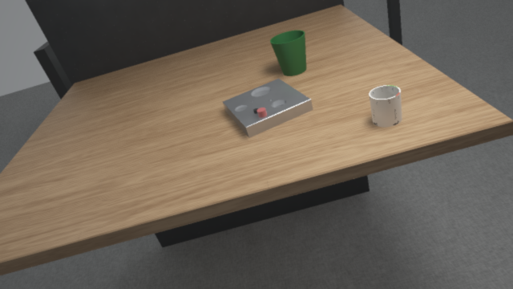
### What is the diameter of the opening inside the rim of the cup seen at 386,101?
4.9 cm

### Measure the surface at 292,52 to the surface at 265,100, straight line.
17.3 cm

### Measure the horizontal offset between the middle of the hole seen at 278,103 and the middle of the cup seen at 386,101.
22.3 cm

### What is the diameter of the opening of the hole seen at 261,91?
4.8 cm

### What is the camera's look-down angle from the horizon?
31°

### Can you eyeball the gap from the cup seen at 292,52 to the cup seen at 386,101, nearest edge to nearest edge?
29.4 cm

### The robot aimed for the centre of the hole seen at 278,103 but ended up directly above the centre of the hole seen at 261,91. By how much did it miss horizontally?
8.9 cm

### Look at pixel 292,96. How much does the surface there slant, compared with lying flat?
0°

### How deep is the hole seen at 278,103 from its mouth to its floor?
1.3 cm

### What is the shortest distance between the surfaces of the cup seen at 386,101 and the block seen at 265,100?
13.4 cm

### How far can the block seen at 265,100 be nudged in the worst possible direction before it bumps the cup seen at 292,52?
5.8 cm

